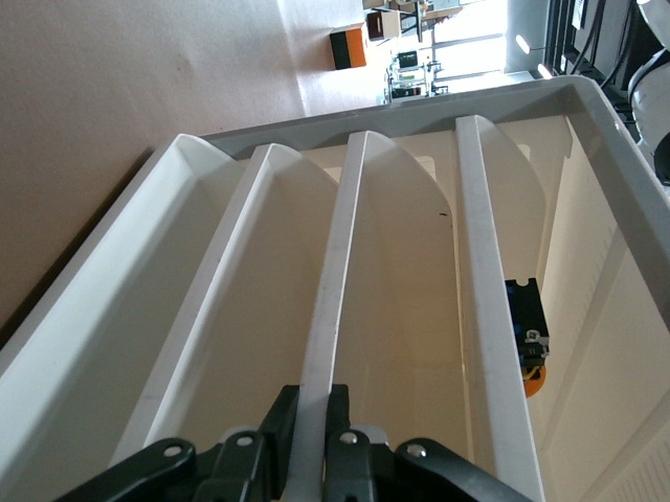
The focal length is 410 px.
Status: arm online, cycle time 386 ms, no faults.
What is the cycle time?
The cycle time is 386 ms.

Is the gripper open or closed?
Closed on a panel edge

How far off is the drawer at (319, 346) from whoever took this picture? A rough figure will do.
158 mm

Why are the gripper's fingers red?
They're black, not red.

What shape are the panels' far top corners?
The far top corners of the panels are rounded.

